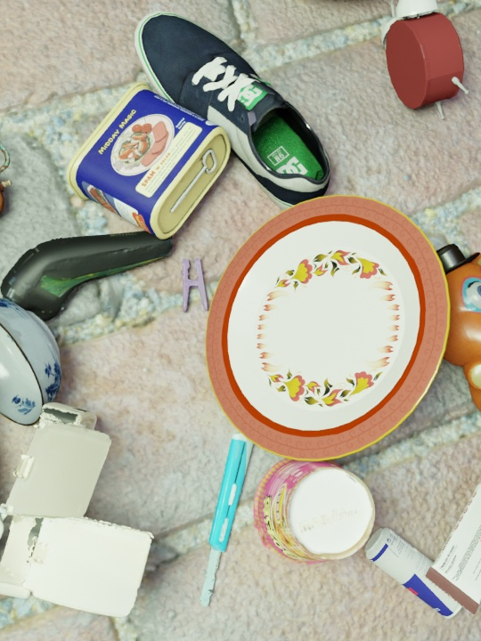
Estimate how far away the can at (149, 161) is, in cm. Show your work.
Opposite edges: (92, 132), (204, 196)
Real span parallel to the image plane ≈ 11.3 cm
Span in pixels = sqrt((204 - 92)^2 + (196 - 132)^2) = 129 px
Focal length ≈ 820 px
Depth = focal length * real span / span in pixels = 820 * 11.3 / 129 = 71.8 cm
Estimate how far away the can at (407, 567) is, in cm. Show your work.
Opposite edges: (370, 537), (461, 607)
Real span parallel to the image plane ≈ 10.2 cm
Span in pixels = sqrt((461 - 370)^2 + (607 - 537)^2) = 115 px
Depth = focal length * real span / span in pixels = 820 * 10.2 / 115 = 72.7 cm
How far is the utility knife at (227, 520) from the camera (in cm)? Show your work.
Opposite edges: (243, 435), (202, 606)
Real span parallel to the image plane ≈ 15.1 cm
Span in pixels = sqrt((243 - 202)^2 + (606 - 435)^2) = 176 px
Depth = focal length * real span / span in pixels = 820 * 15.1 / 176 = 70.4 cm
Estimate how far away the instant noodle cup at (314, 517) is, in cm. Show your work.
Opposite edges: (253, 511), (375, 511)
Real span parallel to the image plane ≈ 10.1 cm
Span in pixels = 375 - 253 = 122 px
Depth = focal length * real span / span in pixels = 820 * 10.1 / 122 = 67.9 cm
